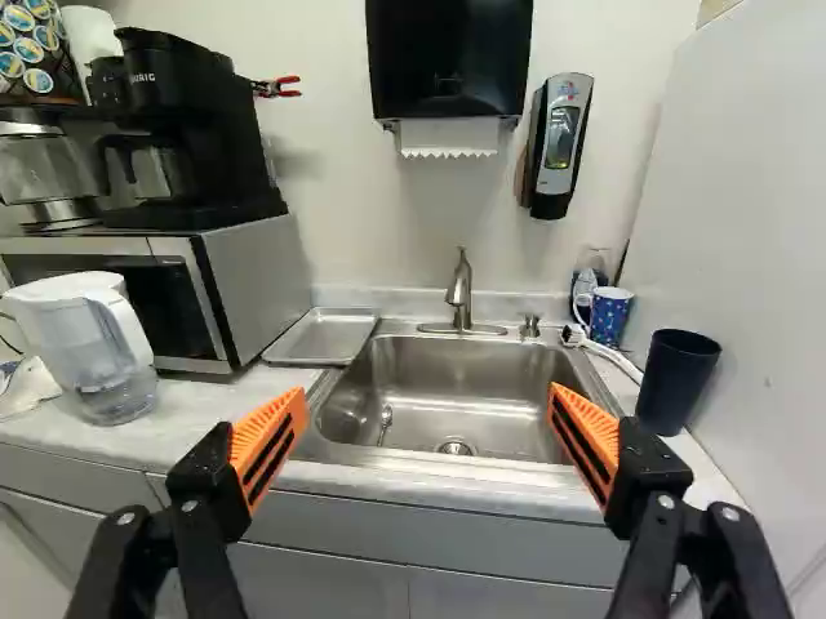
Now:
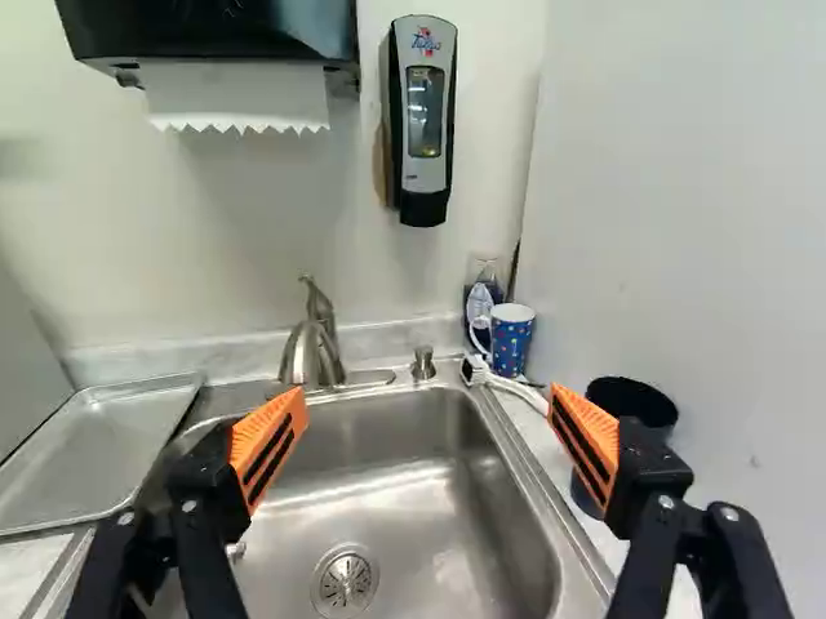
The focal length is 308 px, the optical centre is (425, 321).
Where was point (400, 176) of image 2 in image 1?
[536, 182]
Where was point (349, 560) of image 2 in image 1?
[458, 445]
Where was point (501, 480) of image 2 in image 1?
hidden
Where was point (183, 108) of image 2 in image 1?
[419, 145]
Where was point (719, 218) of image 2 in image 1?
[764, 214]
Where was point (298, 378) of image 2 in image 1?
[457, 301]
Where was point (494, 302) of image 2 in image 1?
[599, 284]
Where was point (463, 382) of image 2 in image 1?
[562, 343]
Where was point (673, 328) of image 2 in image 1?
[729, 294]
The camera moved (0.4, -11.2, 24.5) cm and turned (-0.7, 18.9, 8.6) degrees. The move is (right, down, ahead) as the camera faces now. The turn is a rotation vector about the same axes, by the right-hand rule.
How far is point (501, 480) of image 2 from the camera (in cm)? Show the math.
In image 1: hidden, so can't triangulate
Depth by eye ~ 48.6 cm
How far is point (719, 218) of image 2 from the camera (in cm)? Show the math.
In image 1: (764, 214)
Lens distortion: too large to triangulate
Depth by eye ~ 28.4 cm
